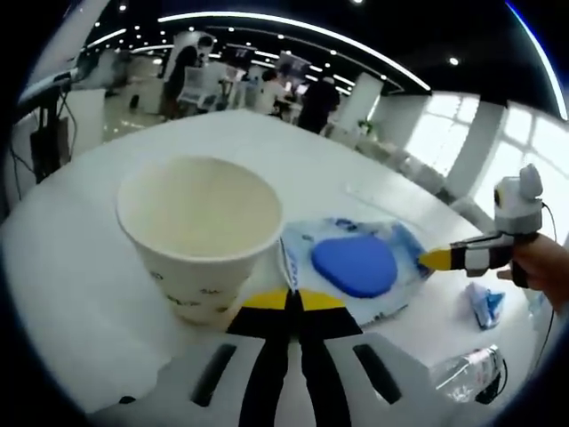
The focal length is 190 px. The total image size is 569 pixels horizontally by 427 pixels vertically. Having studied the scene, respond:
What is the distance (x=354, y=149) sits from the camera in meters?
2.973

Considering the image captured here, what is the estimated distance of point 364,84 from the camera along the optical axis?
4.409m

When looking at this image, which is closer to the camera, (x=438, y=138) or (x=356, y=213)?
(x=356, y=213)

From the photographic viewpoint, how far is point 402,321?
13.6cm

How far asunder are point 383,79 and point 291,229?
6125 millimetres

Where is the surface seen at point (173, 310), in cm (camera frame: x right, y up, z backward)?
(-7.2, -6.2, -8.5)

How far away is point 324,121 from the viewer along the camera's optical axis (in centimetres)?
230.2

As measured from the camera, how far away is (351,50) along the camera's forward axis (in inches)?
133.67

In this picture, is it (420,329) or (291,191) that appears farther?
(291,191)

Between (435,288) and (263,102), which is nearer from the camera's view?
(435,288)

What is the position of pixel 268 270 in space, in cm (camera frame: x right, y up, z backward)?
(-1.8, -4.9, -14.0)

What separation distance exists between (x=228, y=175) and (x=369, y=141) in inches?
129.80

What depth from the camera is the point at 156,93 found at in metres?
2.523

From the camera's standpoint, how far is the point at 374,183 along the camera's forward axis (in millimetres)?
497

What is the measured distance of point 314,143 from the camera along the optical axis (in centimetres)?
63.7

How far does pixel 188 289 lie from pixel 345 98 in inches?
243.09

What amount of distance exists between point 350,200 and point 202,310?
30.1 centimetres
